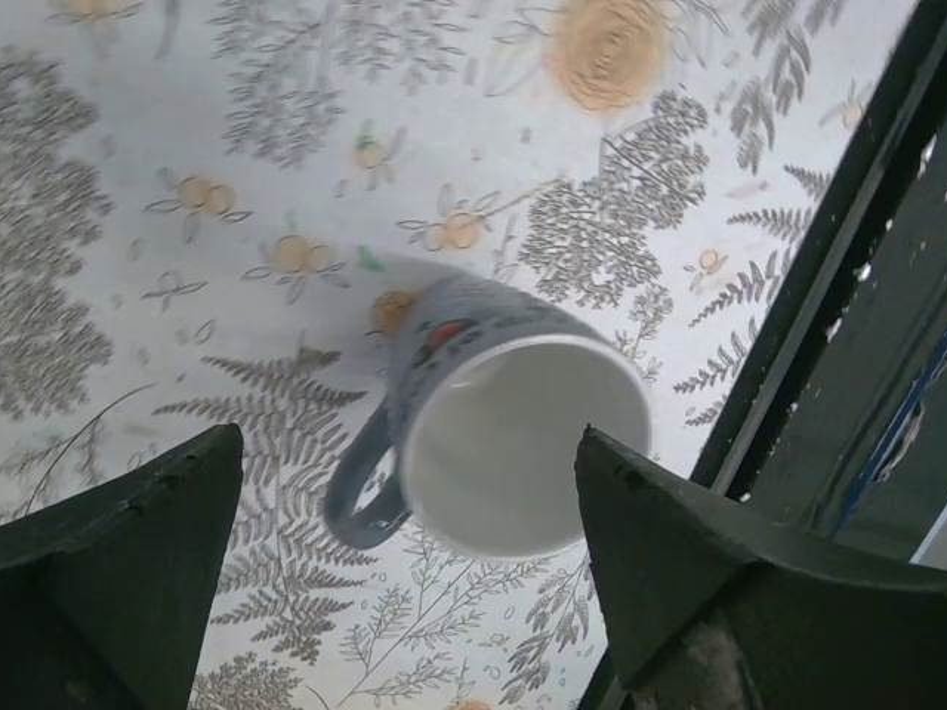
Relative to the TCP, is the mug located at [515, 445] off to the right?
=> Yes
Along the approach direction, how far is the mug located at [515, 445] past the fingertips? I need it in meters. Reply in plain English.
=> Projected onto the approach axis, the distance from the fingertips to the mug located at [515, 445] comes to 0.028 meters.
